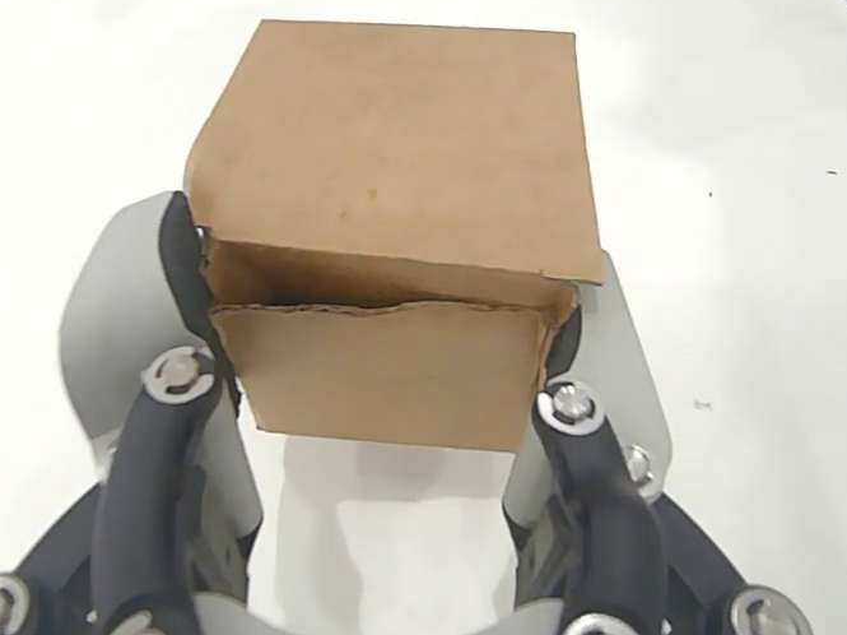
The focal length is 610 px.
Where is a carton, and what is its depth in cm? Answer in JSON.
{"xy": [398, 163], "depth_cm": 11.9}
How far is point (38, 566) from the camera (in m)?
0.079
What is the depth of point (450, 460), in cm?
19.9
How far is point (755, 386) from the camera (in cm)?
20.2
